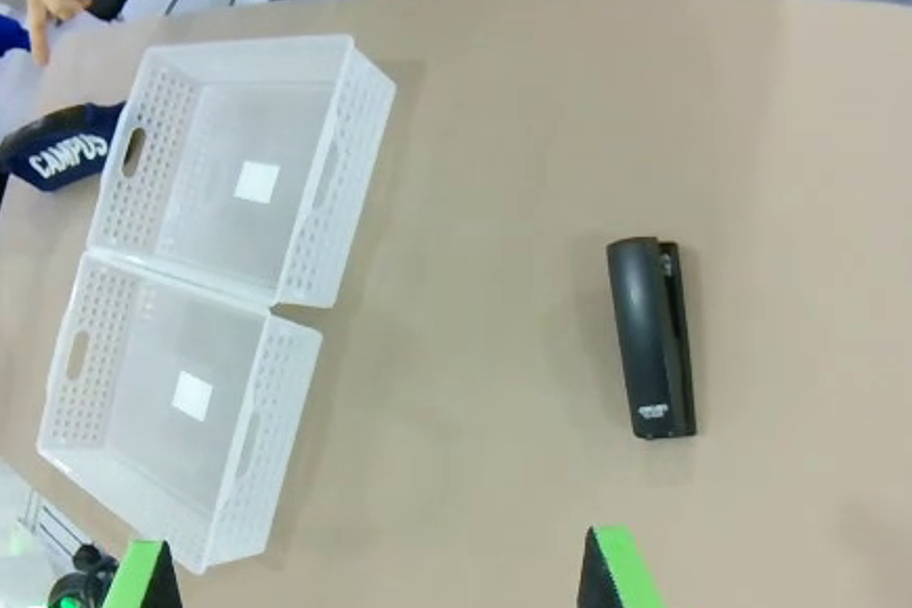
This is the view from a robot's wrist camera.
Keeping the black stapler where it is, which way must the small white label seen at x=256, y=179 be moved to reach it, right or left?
right
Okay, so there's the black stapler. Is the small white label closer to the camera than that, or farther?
farther
